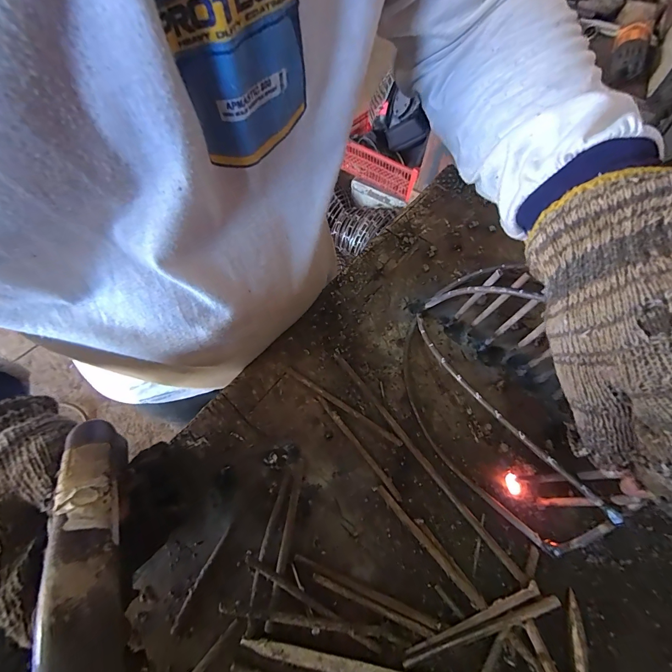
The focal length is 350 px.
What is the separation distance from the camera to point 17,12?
11.9 cm

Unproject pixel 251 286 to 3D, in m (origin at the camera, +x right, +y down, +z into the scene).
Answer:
(-0.062, -0.037, 0.262)

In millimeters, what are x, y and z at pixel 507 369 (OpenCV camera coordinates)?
(161, 31, 332)

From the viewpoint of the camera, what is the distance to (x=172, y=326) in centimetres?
25.2

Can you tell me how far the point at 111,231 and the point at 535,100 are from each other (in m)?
0.261

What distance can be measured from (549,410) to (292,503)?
23.8 centimetres

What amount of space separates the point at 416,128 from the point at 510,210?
1.388m

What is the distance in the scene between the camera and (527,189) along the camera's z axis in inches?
7.84

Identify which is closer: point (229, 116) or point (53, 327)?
point (229, 116)

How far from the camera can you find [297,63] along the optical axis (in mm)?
184

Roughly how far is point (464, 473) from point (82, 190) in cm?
31.5

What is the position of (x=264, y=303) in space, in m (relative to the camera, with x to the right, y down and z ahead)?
(-0.056, -0.025, 0.275)

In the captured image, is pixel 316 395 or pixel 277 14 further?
pixel 316 395

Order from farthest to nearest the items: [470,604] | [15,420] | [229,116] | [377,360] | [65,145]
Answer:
1. [377,360]
2. [470,604]
3. [15,420]
4. [229,116]
5. [65,145]

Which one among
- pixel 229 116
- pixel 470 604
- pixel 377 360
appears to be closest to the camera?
pixel 229 116

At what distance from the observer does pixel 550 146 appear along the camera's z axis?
0.190 meters

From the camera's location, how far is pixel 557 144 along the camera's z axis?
0.187m

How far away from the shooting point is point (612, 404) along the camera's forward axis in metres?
0.174

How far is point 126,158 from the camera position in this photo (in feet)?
0.571

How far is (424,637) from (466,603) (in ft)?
0.119

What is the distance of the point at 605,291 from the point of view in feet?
0.531

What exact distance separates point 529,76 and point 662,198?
0.367 ft

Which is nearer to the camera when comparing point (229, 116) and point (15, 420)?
point (229, 116)
